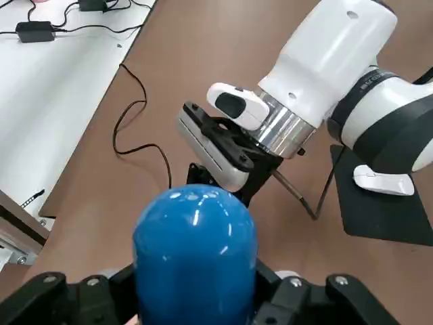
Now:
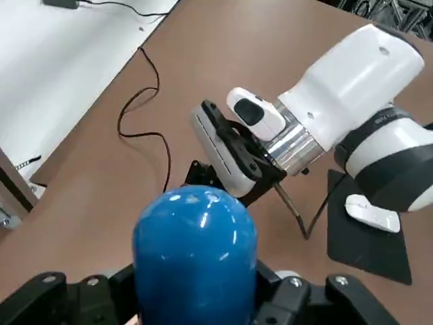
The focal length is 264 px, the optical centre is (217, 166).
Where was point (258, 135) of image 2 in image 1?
[244, 126]
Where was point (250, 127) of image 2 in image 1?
[235, 120]
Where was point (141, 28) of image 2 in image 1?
[119, 45]
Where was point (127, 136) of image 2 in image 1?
[124, 153]
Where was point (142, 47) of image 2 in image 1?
[123, 63]
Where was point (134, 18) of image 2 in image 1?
[110, 37]
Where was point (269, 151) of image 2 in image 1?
[259, 140]
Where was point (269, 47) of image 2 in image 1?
[248, 36]
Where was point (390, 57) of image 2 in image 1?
[361, 20]
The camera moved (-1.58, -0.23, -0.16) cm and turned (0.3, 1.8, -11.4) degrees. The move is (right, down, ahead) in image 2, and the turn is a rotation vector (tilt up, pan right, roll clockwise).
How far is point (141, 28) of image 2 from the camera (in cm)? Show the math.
Match in image 1: (119, 45)
Lens distortion: small
Without the rotation = (119, 45) rotated by (-0.3, -1.8, 11.4) degrees = (136, 27)
Disparity in x = 136 - 141 = -5 px, too small to triangulate
Depth ≈ 75.0 cm
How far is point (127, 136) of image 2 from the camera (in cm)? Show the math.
Match in image 1: (124, 153)
Lens distortion: small
Without the rotation = (124, 153) rotated by (-0.3, -1.8, 11.4) degrees = (119, 135)
Disparity in x = 119 - 127 = -8 px, too small to triangulate
Depth ≈ 51.5 cm
